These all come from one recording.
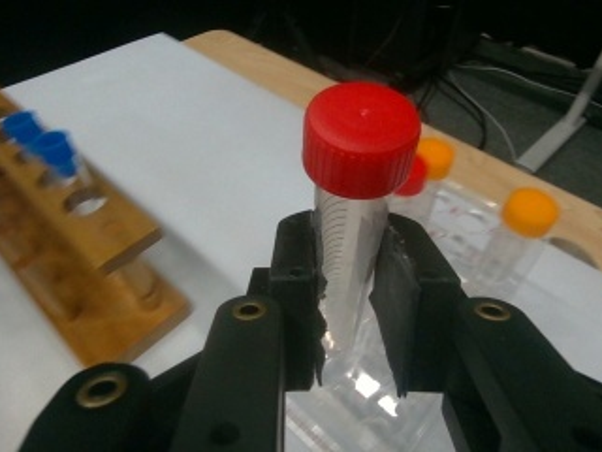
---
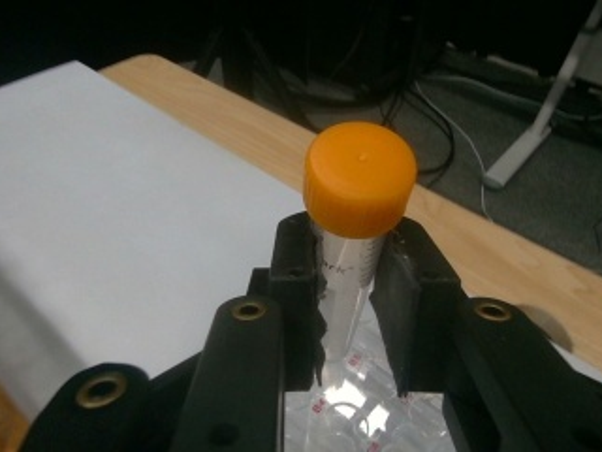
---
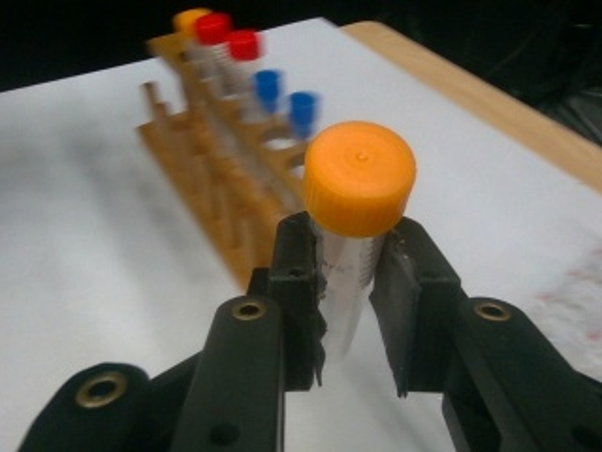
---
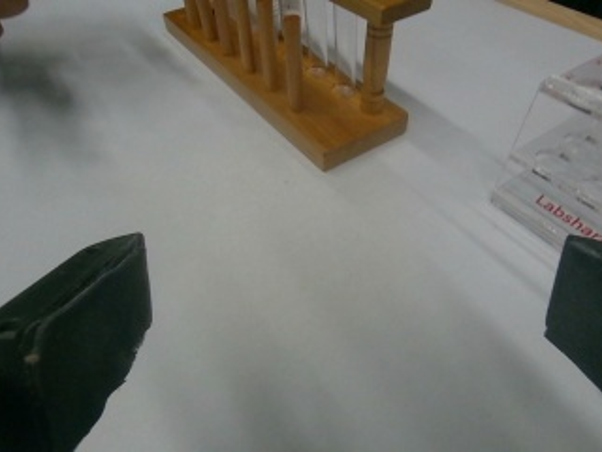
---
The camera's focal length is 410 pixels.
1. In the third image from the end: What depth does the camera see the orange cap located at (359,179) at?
About 6.0 centimeters from the camera.
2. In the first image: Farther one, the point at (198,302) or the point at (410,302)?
My answer is the point at (198,302).
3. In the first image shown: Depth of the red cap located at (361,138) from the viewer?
Depth: 5.8 centimeters.
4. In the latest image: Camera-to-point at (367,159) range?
Approximately 25.1 centimeters.
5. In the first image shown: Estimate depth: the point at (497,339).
Roughly 6.2 centimeters from the viewpoint.
